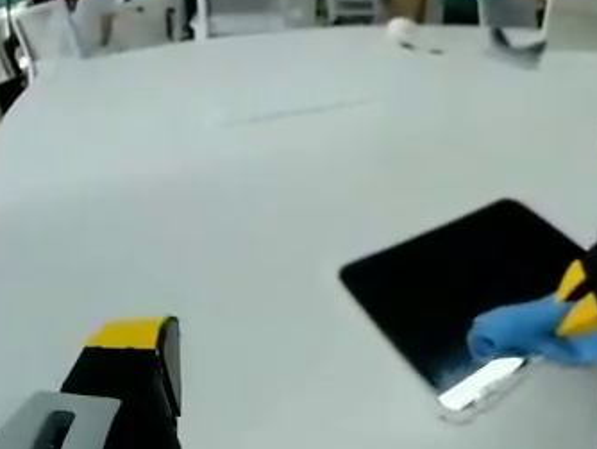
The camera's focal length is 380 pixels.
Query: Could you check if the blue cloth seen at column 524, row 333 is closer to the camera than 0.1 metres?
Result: No
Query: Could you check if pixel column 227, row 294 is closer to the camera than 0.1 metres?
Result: No
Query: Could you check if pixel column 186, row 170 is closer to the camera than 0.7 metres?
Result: Yes
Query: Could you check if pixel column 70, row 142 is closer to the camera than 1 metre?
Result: Yes
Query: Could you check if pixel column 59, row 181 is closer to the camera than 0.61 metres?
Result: Yes
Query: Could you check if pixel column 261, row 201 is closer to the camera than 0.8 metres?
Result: Yes
